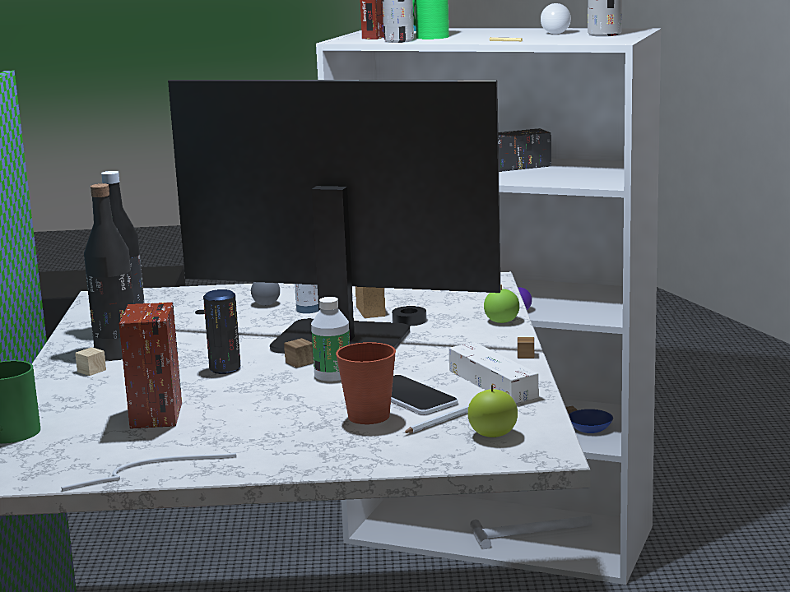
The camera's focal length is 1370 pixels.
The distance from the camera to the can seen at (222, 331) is 2.25 metres.
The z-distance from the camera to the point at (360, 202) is 2.33 metres.
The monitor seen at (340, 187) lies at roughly 2.32 metres from the camera.
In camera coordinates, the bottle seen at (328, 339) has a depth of 2.20 metres.
